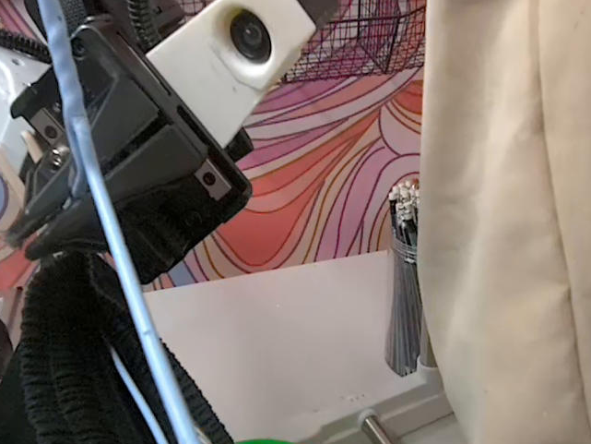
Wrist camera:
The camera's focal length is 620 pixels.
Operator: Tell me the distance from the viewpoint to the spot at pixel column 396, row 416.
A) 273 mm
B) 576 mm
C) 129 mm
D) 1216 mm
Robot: B
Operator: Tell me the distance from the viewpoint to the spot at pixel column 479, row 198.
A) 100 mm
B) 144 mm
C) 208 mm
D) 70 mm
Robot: C
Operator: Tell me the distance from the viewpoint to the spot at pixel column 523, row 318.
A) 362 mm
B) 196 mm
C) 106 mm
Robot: B
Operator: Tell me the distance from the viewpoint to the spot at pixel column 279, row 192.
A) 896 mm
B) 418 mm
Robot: A
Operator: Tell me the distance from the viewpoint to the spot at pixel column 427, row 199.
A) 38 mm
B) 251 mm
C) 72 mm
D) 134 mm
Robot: B
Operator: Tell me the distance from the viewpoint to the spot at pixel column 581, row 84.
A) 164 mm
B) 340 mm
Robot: A
